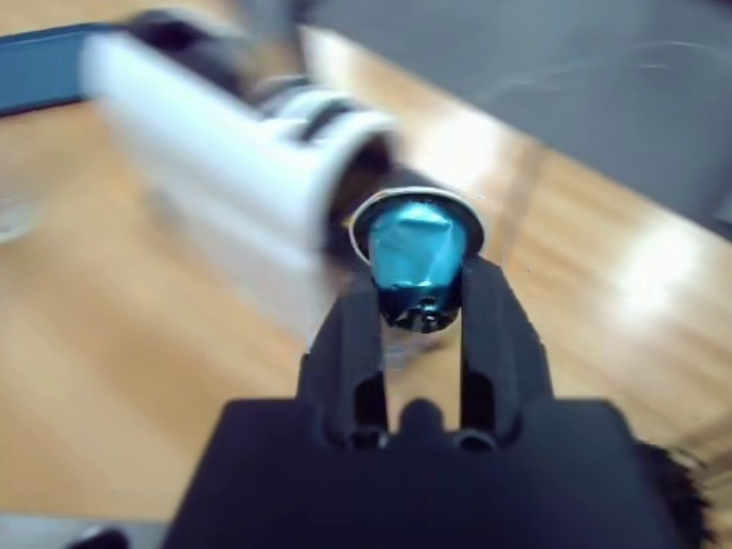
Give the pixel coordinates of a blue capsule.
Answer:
(417, 262)

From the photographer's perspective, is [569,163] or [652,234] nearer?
[652,234]

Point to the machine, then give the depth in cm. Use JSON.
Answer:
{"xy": [220, 149], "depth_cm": 29.6}

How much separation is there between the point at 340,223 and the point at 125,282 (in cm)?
28.6

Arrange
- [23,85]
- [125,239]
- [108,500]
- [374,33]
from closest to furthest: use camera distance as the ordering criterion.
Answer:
[108,500] → [125,239] → [23,85] → [374,33]

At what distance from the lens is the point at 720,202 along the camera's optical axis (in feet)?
5.23

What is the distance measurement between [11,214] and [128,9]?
0.41 metres

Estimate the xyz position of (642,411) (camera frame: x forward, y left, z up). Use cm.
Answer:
(39.3, -25.5, -12.7)

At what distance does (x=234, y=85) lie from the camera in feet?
0.96

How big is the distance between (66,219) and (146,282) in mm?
127

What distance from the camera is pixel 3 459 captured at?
38.0 cm

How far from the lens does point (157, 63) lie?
0.31 meters

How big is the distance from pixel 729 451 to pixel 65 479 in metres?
0.56

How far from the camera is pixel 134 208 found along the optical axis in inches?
20.75

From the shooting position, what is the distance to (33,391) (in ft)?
1.35

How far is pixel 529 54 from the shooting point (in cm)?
210.0

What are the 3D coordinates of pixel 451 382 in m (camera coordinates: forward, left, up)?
(0.411, -0.078, -0.099)

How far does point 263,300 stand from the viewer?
440 millimetres

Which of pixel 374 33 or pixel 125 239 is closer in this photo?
pixel 125 239
